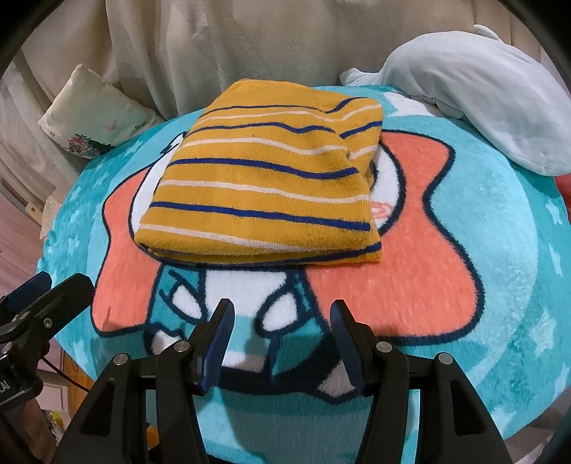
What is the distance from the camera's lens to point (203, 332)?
0.09 m

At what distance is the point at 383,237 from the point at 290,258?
0.267 ft

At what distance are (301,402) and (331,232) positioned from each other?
0.399 feet

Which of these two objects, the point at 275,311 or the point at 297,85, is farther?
the point at 297,85

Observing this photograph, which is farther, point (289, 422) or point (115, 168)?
point (115, 168)

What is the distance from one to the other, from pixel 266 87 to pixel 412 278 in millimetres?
291

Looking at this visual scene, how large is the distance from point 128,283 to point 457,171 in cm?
39.8

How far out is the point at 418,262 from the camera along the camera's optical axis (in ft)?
0.51

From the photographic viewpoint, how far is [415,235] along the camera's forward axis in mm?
165

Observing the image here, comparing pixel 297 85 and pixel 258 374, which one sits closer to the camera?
pixel 258 374

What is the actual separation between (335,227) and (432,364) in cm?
9.8

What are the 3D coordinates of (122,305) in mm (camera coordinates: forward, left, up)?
(195, 182, -68)

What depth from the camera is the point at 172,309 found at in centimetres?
18.3

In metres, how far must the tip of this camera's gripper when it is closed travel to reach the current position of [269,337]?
0.04

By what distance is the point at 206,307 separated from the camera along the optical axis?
0.18 meters

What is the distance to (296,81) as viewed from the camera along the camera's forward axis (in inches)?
13.50

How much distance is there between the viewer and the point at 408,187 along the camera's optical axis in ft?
0.61

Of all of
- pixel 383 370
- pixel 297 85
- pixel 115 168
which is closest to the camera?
pixel 383 370

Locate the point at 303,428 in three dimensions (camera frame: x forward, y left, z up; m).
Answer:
(0.117, -0.015, -0.131)

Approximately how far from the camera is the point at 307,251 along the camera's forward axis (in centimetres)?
14.8

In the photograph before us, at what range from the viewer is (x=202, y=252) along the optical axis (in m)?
0.17

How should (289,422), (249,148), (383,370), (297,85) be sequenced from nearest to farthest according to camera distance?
(383,370) < (289,422) < (249,148) < (297,85)

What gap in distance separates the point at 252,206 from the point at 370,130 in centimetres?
12.6

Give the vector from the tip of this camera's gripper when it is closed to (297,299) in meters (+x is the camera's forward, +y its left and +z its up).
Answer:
(0.036, -0.010, -0.005)

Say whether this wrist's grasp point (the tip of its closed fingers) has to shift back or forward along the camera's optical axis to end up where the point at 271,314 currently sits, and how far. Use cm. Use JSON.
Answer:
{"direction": "forward", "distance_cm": 3.4}

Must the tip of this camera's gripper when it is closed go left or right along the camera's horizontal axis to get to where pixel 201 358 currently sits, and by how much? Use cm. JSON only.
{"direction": "left", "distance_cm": 3.2}

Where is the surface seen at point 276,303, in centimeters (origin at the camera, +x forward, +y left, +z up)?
(16.7, 0.5, -4.5)
